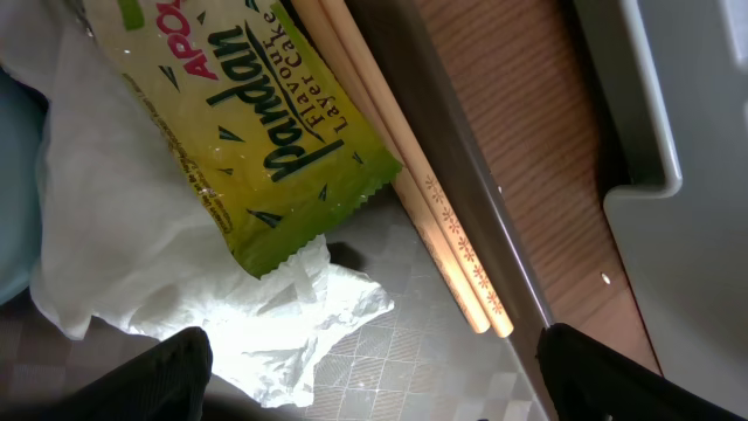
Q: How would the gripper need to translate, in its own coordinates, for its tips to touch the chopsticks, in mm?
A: right 20, up 11 and forward 46
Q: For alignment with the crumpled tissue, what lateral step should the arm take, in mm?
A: left 31
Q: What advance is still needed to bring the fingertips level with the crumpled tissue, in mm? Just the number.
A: 15
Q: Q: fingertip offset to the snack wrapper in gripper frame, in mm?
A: left 33, up 48 and forward 25
